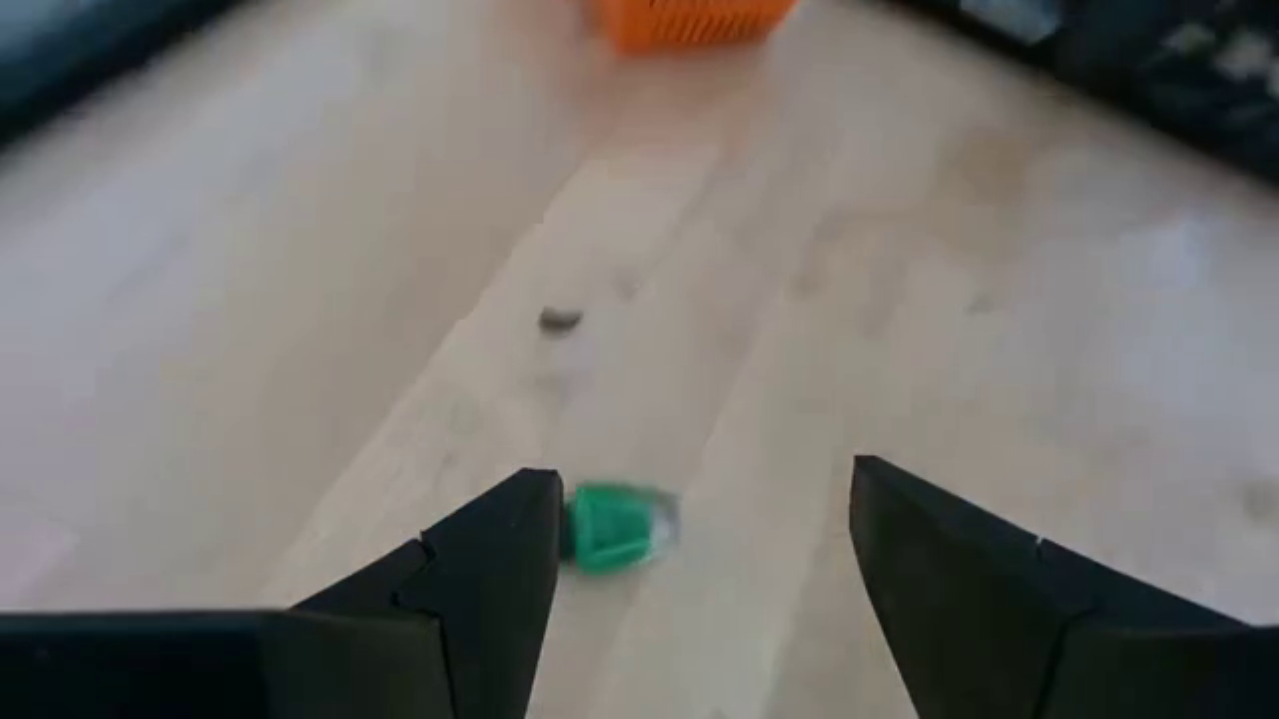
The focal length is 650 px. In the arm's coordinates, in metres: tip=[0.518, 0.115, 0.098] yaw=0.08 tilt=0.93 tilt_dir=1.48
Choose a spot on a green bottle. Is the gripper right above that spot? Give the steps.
Green bottle: pixel (612, 524)
Where the gripper would land: (610, 601)
Offset right in the picture ≈ -0.003 m
Offset up in the picture ≈ 0.018 m
Picture right, in the arm's axes = (cos(yaw), sin(yaw)) = (cos(0.08), sin(0.08)) = (0.997, 0.080)
Picture up, in the arm's axes = (-sin(yaw), cos(yaw)) = (-0.080, 0.997)
Move = offset right × picture right + offset up × picture up = -0.003 × (0.997, 0.080) + 0.018 × (-0.080, 0.997) = (-0.004, 0.018) m
New position = tip + move = (0.518, 0.115) + (-0.004, 0.018) = (0.514, 0.133) m
Distance to move = √((-0.004)² + 0.018²) = 0.018 m
Lined up (within 0.02 m)? 0.018 < 0.02, so yes
